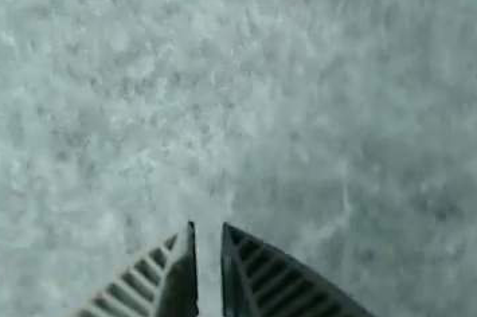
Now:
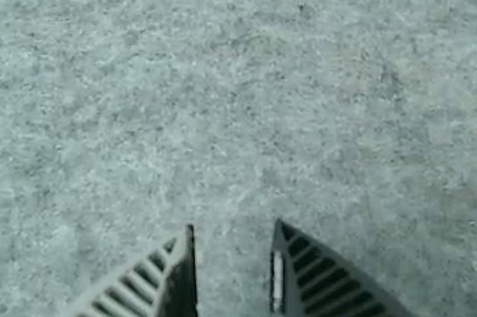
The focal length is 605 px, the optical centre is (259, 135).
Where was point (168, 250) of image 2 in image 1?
on the gripper
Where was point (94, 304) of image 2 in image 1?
on the gripper
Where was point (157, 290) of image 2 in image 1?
on the gripper
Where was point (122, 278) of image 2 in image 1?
on the gripper
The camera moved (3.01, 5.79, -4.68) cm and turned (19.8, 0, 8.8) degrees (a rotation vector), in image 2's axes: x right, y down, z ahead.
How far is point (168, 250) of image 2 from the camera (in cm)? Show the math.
Same point in image 1: it moves with the camera, so can't triangulate
Depth by eye: about 12.4 cm
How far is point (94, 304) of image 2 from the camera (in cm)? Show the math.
Same point in image 1: it moves with the camera, so can't triangulate
Depth by eye: about 10.5 cm
